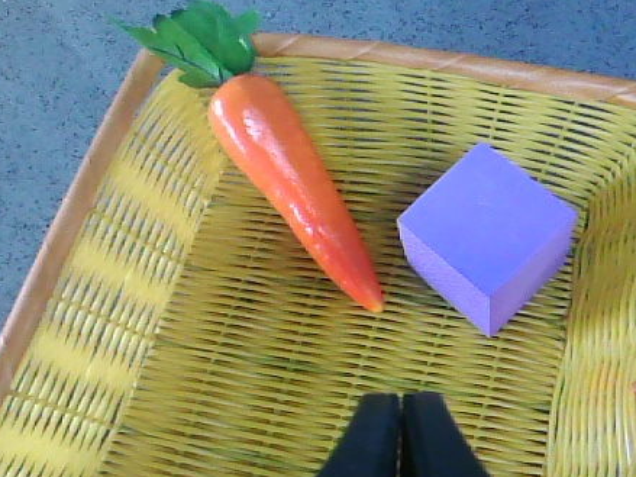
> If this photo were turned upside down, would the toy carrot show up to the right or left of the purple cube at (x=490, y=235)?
right
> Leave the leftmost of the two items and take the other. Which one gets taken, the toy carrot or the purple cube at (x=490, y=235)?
the purple cube
